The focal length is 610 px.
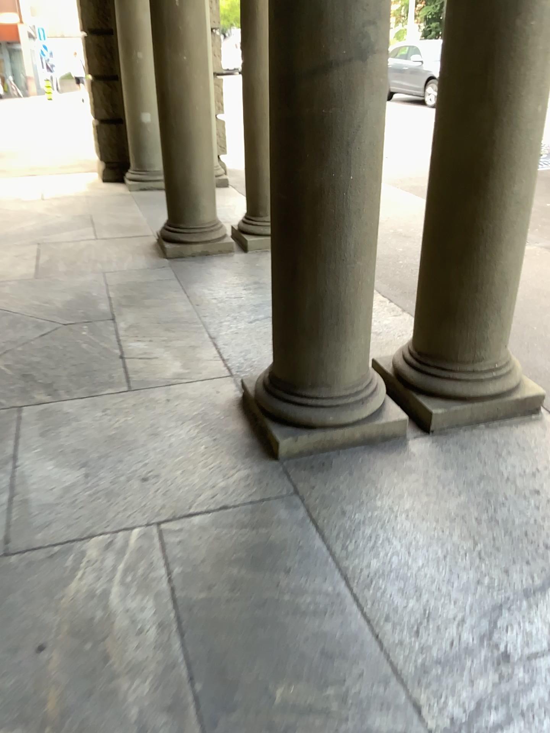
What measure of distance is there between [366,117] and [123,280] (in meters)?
2.80

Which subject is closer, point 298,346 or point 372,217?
point 372,217

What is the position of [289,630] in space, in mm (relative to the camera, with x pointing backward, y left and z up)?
(-1703, -43, -754)

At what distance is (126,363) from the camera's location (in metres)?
3.22

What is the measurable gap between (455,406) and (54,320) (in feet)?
8.07

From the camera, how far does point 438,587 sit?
72.9 inches

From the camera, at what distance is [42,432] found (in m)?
2.63

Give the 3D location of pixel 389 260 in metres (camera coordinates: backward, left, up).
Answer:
(-4.65, -0.88, 0.74)

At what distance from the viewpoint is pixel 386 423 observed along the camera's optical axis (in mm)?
2557

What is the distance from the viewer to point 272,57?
2.04m

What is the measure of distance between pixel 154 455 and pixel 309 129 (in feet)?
4.51

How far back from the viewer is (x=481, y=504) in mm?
2209

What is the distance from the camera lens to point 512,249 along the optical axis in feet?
7.92

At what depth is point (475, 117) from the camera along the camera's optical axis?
7.31 feet

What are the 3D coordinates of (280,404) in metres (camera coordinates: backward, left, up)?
(-2.47, -0.03, -0.18)

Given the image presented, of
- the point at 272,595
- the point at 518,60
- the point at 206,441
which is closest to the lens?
the point at 272,595

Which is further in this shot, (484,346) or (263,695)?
(484,346)

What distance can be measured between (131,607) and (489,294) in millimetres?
1785

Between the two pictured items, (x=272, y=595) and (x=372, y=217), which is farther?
(x=372, y=217)

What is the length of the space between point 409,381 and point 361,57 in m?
1.36

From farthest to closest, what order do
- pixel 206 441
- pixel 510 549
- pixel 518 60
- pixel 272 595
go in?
1. pixel 206 441
2. pixel 518 60
3. pixel 510 549
4. pixel 272 595

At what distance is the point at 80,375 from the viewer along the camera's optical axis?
312cm

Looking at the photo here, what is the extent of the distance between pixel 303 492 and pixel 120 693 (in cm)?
94
